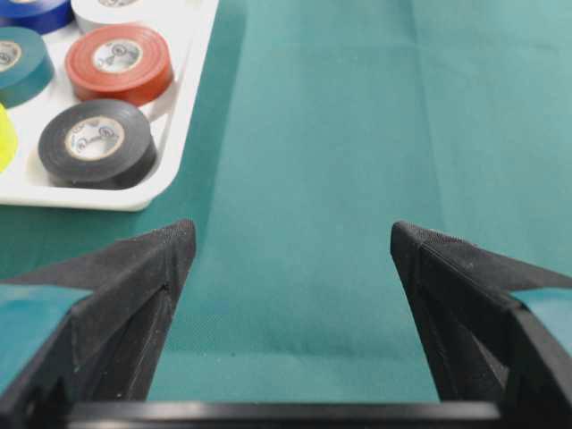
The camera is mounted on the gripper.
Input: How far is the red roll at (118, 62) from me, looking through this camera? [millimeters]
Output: 433
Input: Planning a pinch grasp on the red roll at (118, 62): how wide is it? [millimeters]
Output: 75
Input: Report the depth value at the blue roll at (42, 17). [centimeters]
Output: 45
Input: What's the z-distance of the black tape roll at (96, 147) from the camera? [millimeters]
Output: 384
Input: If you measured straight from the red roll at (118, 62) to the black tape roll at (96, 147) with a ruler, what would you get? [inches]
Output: 3
